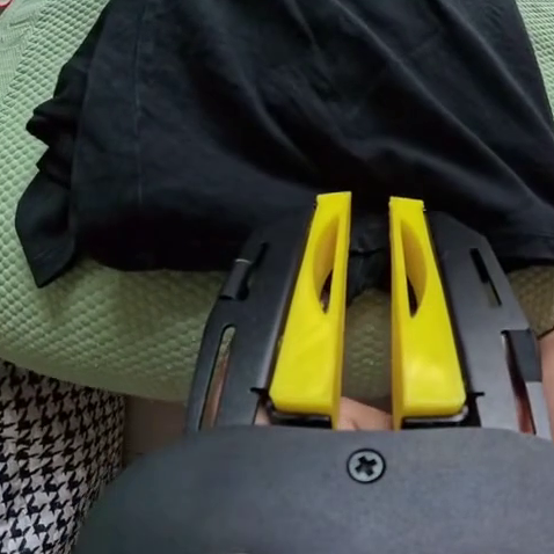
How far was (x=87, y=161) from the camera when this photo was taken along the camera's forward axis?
171 mm

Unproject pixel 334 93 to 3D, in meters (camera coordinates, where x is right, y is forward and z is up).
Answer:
(0.032, 0.183, 0.116)

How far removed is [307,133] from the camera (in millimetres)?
182

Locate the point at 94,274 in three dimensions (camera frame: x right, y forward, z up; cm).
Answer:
(-12.1, 20.3, -0.2)

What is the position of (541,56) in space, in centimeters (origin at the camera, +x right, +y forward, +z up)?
(23.4, 18.1, 20.0)

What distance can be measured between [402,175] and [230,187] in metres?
0.103

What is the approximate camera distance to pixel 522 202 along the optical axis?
0.163 metres

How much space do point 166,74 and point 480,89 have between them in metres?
0.219

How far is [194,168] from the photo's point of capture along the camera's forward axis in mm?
184

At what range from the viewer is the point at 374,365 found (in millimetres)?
208

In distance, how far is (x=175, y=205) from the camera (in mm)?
177

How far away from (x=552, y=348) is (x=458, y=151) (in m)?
0.162

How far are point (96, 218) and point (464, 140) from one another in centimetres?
22.6

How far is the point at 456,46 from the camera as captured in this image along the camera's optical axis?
176mm

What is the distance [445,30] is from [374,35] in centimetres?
6.6

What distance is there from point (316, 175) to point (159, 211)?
0.093 metres

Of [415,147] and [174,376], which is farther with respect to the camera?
[174,376]

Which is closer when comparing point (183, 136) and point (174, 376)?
point (183, 136)

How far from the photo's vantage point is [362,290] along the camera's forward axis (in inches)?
7.50

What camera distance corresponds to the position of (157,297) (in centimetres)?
20.2

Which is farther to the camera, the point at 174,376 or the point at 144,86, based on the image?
the point at 174,376
